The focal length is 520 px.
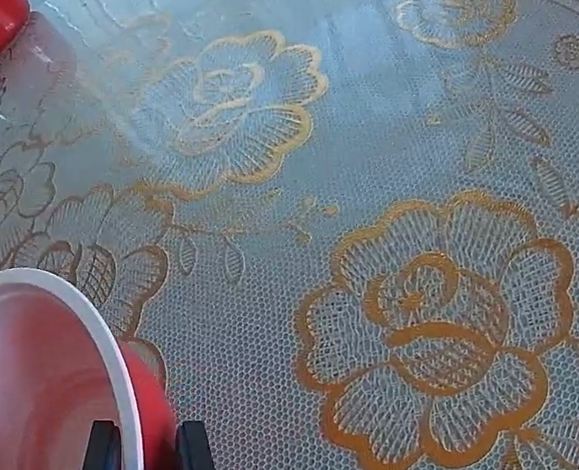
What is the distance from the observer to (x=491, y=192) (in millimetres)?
169

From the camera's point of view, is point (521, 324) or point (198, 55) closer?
point (521, 324)

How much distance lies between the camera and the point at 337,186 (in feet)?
0.64

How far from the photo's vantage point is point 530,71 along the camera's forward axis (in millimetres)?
187

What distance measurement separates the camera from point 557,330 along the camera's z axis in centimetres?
13.9

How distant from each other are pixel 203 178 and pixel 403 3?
13.2cm

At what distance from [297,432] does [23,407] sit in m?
0.09

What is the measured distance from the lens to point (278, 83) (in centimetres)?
23.7

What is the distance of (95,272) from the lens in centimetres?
22.0

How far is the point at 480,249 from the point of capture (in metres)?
0.16

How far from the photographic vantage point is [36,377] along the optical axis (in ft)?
0.47

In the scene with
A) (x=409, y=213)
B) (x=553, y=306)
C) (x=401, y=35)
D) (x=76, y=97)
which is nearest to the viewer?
(x=553, y=306)

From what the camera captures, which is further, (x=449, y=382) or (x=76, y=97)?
(x=76, y=97)

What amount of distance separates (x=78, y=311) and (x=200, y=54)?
0.665 feet

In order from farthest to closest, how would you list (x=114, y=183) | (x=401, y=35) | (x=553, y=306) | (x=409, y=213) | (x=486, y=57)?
1. (x=114, y=183)
2. (x=401, y=35)
3. (x=486, y=57)
4. (x=409, y=213)
5. (x=553, y=306)

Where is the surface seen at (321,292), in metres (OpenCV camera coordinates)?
(0.011, 0.019, 0.175)

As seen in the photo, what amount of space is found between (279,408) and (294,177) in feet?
0.29

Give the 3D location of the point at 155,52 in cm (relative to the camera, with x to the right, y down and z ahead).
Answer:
(-7.6, -11.3, 29.5)

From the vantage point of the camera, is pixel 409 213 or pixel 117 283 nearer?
pixel 409 213

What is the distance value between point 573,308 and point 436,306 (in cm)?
4.5

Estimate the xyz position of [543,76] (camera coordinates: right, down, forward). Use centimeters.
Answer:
(10.5, -6.4, 18.4)

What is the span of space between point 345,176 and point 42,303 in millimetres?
118

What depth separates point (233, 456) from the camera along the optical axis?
0.506 feet
